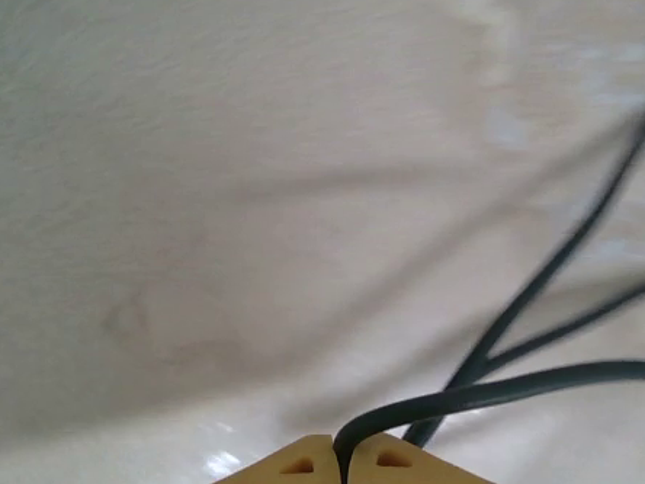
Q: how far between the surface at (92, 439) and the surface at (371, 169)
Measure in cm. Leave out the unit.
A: 7.5
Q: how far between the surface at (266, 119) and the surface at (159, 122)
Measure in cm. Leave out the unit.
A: 1.9
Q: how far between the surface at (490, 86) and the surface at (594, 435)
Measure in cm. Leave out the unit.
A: 8.8
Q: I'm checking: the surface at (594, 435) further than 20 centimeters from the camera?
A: no
